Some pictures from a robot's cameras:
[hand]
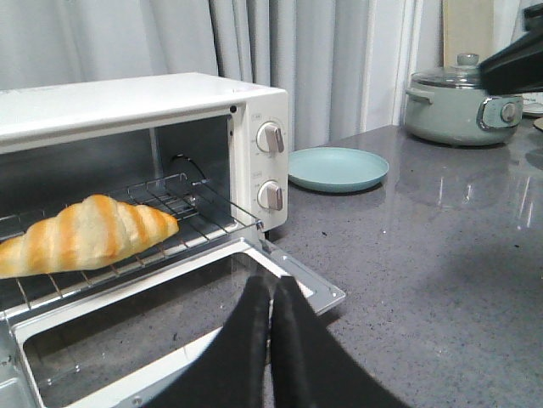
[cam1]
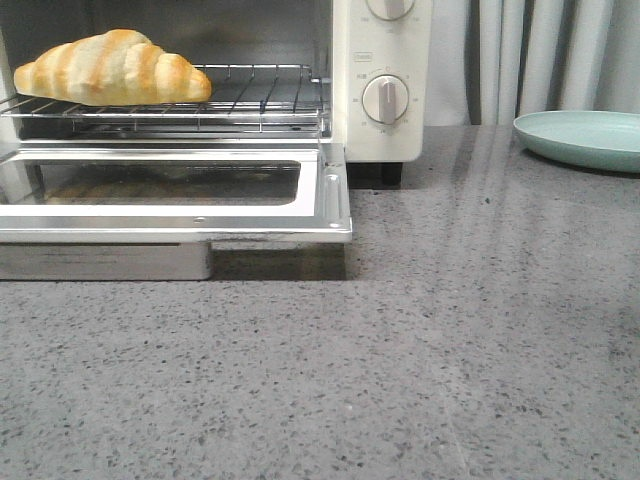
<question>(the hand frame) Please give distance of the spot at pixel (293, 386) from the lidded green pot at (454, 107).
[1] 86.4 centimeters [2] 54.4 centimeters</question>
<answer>1</answer>
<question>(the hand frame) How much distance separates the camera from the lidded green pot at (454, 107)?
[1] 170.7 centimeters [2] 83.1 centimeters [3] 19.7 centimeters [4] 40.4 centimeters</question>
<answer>2</answer>
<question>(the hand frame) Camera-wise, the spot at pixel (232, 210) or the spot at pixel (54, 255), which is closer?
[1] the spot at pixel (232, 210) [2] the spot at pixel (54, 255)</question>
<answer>2</answer>
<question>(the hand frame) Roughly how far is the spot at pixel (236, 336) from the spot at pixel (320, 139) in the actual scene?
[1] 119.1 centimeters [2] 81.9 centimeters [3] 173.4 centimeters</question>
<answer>2</answer>
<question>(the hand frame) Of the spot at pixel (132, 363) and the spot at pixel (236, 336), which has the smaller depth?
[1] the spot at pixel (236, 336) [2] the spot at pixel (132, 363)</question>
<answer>1</answer>
